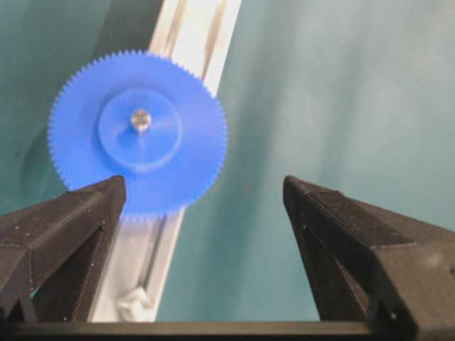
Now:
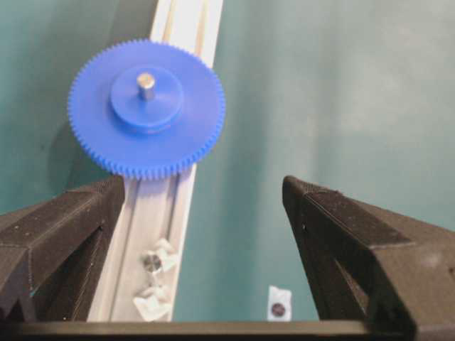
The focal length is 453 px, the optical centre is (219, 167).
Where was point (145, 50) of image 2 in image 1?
[142, 67]
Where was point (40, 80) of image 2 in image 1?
[19, 71]
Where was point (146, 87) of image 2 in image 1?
[140, 127]
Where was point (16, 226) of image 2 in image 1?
on the gripper
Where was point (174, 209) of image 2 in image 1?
[156, 253]
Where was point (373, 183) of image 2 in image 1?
hidden
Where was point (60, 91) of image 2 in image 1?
[42, 88]
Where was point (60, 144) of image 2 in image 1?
[37, 154]
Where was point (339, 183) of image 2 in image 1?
hidden
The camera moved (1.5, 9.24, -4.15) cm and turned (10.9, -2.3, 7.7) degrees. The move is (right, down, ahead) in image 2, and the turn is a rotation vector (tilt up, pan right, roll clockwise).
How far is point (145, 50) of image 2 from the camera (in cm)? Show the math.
In image 1: (142, 67)
Lens distortion: small
Corrected for the turn = (142, 67) rotated by (-10.9, 2.3, -7.7) degrees = (155, 164)
Disparity in y = 164 - 50 = 114 px
Pixels from centre = 164 - 167 = -3 px
Depth = (focal length * move down - pixels from centre * move ahead) / disparity = (453 * 9.24 - (-3) * (-4.15)) / 114 = (4185.72 - 12.45) / 114 = 4173.27 / 114 = 36.6 cm
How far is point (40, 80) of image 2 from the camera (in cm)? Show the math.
In image 1: (19, 71)
Lens distortion: small
Corrected for the turn = (19, 71) rotated by (-10.9, 2.3, -7.7) degrees = (38, 185)
Disparity in y = 185 - 80 = 105 px
Pixels from centre = 185 - 167 = 18 px
Depth = (focal length * move down - pixels from centre * move ahead) / disparity = (453 * 9.24 - 18 * (-4.15)) / 105 = (4185.72 - (-74.7)) / 105 = 4260.42 / 105 = 40.6 cm
